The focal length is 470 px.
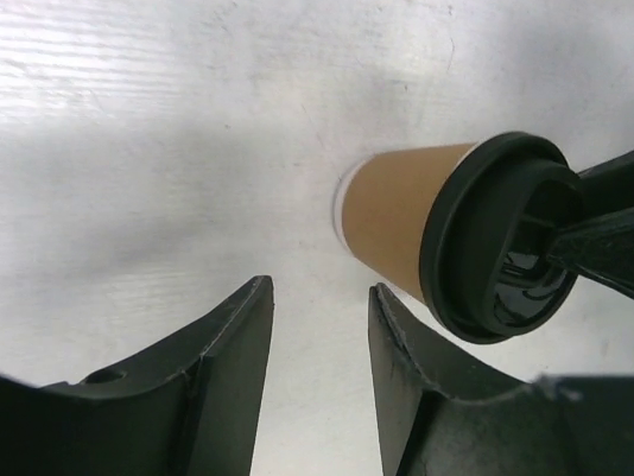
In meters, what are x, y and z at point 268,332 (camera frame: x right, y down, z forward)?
(-0.015, 0.029, 0.145)

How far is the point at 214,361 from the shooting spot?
8.3 centimetres

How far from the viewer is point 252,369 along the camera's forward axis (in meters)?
0.118

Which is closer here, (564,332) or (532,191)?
(532,191)

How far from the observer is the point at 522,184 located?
16.1 cm

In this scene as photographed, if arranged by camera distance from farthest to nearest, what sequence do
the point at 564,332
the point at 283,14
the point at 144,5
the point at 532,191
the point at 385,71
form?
the point at 564,332
the point at 385,71
the point at 283,14
the point at 144,5
the point at 532,191

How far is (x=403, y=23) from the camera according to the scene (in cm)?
25.2

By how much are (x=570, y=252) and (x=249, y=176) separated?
0.147m

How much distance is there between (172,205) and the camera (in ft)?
0.710

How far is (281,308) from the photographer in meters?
0.255

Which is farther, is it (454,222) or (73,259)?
(73,259)

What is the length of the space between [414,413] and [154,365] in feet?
0.148

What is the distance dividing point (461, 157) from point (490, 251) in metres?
0.040

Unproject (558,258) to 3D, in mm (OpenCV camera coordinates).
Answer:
(96, 8, 181)

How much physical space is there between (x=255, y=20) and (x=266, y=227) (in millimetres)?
98

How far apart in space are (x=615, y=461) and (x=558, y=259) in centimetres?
17.1

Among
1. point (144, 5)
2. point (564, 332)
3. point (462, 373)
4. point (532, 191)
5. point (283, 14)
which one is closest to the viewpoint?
point (462, 373)

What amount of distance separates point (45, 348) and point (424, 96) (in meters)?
0.231

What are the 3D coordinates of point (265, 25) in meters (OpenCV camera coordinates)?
(-0.024, -0.099, 0.218)

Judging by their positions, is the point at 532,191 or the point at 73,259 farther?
the point at 73,259

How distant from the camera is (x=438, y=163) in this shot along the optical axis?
0.617 feet

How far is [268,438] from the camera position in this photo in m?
0.271

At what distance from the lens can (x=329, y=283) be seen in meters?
0.267
